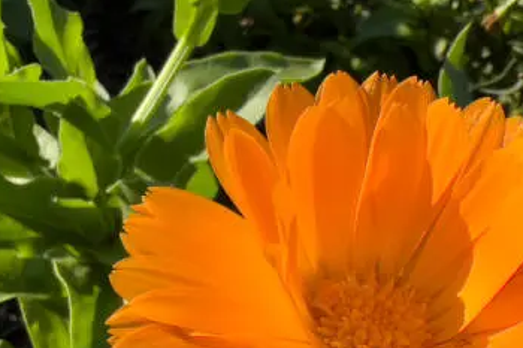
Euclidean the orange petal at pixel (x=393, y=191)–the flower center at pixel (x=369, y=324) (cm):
2
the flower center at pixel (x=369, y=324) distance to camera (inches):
8
